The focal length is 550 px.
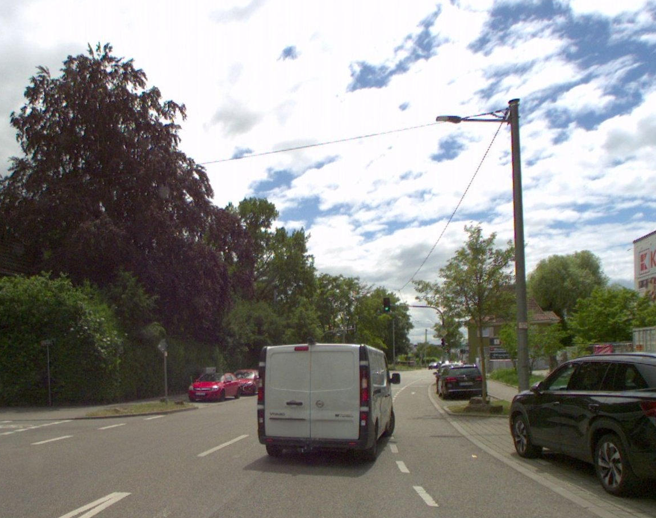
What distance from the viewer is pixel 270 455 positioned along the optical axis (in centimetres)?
899

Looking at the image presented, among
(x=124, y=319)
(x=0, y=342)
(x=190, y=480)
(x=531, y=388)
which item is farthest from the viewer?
(x=124, y=319)

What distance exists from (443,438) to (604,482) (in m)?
5.15

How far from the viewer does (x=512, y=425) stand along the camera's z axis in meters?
10.1

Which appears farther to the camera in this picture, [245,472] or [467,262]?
[467,262]

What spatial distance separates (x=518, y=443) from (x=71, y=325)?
19.0 metres

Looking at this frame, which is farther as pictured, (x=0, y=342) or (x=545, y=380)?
(x=0, y=342)

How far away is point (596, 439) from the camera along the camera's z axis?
7396mm

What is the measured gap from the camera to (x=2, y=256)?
29719 mm

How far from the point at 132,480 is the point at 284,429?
8.93 ft

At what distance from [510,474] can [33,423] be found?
1420 cm

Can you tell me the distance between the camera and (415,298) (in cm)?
1952

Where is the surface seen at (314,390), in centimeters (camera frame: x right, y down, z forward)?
(-23, 203, 865)

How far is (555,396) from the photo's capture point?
8488 millimetres

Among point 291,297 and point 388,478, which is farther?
point 291,297

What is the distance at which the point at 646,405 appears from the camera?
6.50m

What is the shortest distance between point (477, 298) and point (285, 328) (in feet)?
106

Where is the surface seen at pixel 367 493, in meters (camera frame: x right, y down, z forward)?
(0.48, 2.80, 6.60)

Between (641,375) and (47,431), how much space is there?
13.2m

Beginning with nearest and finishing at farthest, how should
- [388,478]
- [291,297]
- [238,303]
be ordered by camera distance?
[388,478] → [238,303] → [291,297]

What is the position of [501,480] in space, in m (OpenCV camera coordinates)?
(2.25, 2.91, 7.56)

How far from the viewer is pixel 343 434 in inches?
333

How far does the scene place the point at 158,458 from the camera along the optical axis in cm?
860
